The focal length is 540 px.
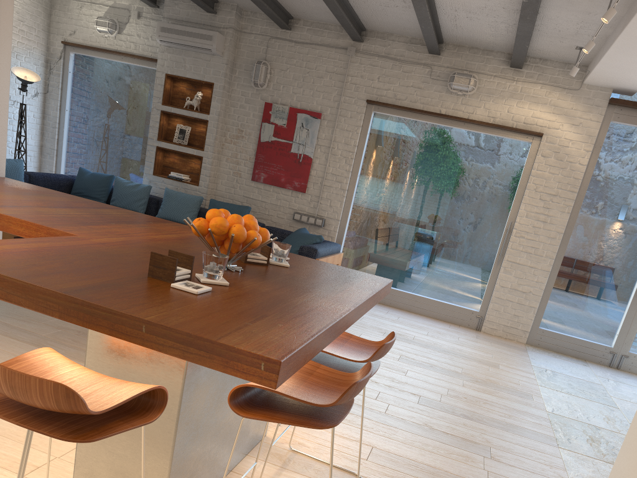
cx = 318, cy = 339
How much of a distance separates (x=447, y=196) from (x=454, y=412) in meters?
3.51

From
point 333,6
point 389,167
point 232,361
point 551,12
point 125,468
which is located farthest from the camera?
point 389,167

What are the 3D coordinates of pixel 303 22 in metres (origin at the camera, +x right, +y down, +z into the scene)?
(-0.17, -3.74, 6.39)

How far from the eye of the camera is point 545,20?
4.74 metres

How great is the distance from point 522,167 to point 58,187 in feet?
18.6

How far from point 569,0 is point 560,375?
326 centimetres

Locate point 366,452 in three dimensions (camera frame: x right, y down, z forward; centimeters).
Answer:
(26, 61, 293)

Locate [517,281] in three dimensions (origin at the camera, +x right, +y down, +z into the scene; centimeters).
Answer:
(233, -69, 634)

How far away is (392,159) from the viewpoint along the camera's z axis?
6.54 metres

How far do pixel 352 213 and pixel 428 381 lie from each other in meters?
3.17

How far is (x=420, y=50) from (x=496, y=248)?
2.39 m

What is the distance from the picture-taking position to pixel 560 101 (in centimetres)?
582

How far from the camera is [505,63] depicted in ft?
19.3

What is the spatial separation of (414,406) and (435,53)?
4.33m

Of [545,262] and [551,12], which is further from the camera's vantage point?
[545,262]

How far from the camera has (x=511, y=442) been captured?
350 cm

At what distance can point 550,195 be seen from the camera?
605 centimetres

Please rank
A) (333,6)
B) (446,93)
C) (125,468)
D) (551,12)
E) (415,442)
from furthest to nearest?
1. (446,93)
2. (333,6)
3. (551,12)
4. (415,442)
5. (125,468)

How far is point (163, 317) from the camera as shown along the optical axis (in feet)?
4.52

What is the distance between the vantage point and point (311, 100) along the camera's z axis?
6557 millimetres

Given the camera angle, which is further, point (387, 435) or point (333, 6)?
point (333, 6)

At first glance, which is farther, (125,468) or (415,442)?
(415,442)

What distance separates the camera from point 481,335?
6391 mm
